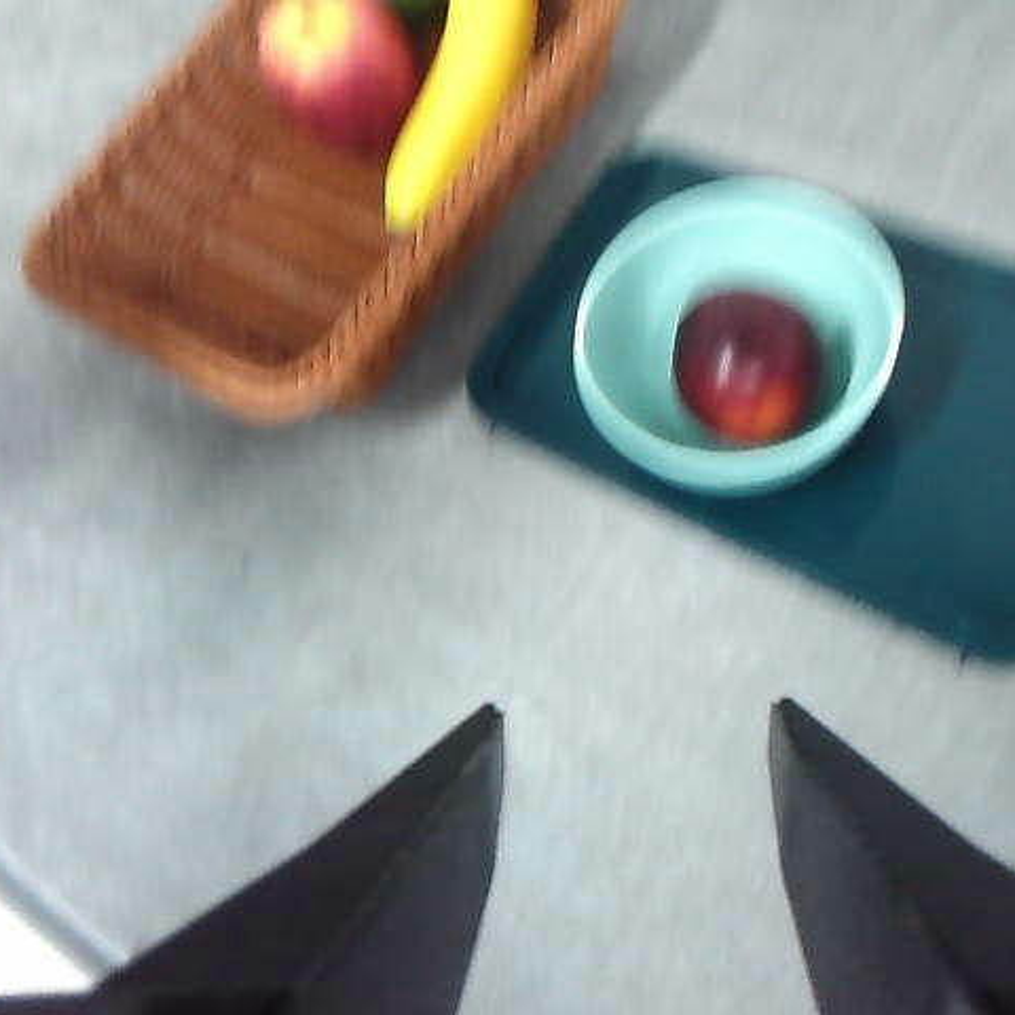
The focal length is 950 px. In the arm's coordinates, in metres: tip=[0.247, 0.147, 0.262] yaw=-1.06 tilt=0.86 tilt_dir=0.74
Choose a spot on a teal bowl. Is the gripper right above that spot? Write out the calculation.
Teal bowl: pixel (629, 400)
Where the gripper would land: (801, 885)
Offset right in the image ~ -0.051 m
Offset up in the image ~ 0.177 m
Image right, in the arm's axes = (cos(yaw), sin(yaw)) = (cos(-1.06), sin(-1.06)) = (0.489, -0.872)
Image up, in the arm's axes = (-sin(yaw), cos(yaw)) = (0.872, 0.489)
Move = offset right * image right + offset up * image up = -0.051 * (0.489, -0.872) + 0.177 * (0.872, 0.489) = (0.129, 0.131) m
Target = tip + move = (0.247, 0.147) + (0.129, 0.131) = (0.376, 0.278) m
Length of the move = sqrt(0.129**2 + 0.131**2) = 0.184 m
Lined up (within 0.02 m)? 0.184 >= 0.02, so no
